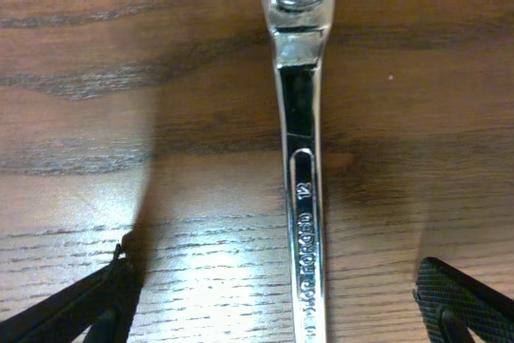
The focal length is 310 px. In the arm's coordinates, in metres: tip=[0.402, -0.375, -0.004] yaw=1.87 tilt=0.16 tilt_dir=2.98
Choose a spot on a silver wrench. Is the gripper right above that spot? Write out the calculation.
Silver wrench: at (300, 18)
Spot straight below the gripper: (273, 275)
Gap right in the picture ≈ 0.005 m
Gap up in the picture ≈ 0.074 m
Picture right, in the arm's axes = (cos(yaw), sin(yaw)) = (cos(1.87), sin(1.87)) = (-0.295, 0.956)
Picture up, in the arm's axes = (-sin(yaw), cos(yaw)) = (-0.956, -0.295)
Move = gap right * picture right + gap up * picture up = 0.005 * (-0.295, 0.956) + 0.074 * (-0.956, -0.295) = (-0.072, -0.017) m
New position = tip + move = (0.402, -0.375) + (-0.072, -0.017) = (0.330, -0.392) m
Length of the move = sqrt((-0.072)^2 + (-0.017)^2) = 0.074 m
Lined up (within 0.02 m)? 0.074 >= 0.02, so no
